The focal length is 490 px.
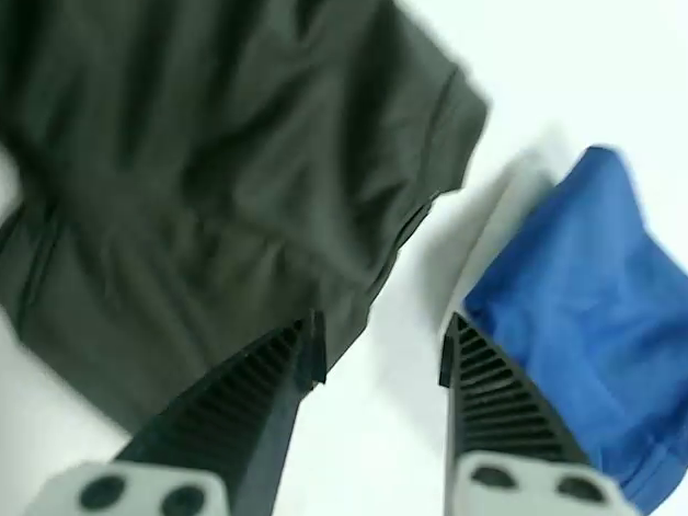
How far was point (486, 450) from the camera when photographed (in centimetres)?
8.3

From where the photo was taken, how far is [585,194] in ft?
0.791

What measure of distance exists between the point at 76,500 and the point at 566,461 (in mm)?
74

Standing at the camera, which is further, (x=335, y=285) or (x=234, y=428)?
(x=335, y=285)

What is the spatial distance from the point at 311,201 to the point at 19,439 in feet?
0.461

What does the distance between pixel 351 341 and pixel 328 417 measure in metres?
0.036

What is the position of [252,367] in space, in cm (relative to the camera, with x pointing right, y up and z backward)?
(-2.0, -2.4, -10.9)

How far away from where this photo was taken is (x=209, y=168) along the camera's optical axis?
0.203m

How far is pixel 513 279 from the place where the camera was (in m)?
0.216

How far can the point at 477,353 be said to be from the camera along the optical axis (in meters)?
0.111

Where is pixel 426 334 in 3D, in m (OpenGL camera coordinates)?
(0.041, -0.038, -0.246)

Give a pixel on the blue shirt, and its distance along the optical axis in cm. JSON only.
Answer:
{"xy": [574, 324], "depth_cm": 22.6}

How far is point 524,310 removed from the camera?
0.682 ft

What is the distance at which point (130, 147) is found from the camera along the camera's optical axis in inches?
7.55

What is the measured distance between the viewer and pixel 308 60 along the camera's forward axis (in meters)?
0.220

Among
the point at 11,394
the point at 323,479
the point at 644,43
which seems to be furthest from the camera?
the point at 644,43

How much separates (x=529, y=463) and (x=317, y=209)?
15.9 cm

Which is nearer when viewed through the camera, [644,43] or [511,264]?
[511,264]
